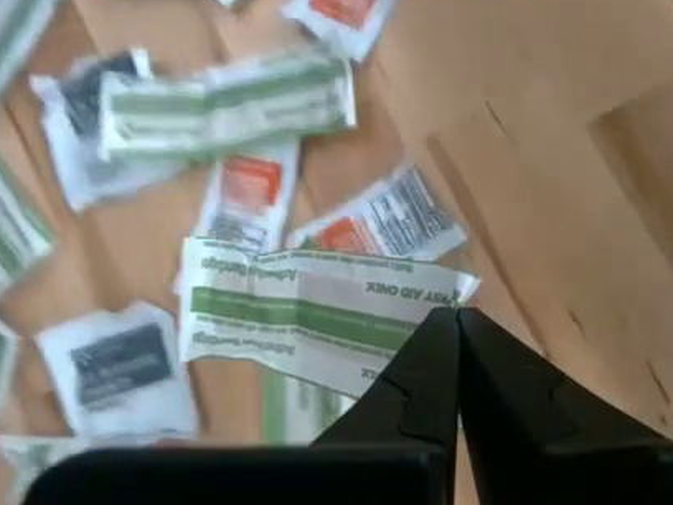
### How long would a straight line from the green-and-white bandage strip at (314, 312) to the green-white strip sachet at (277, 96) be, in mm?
About 74 mm.

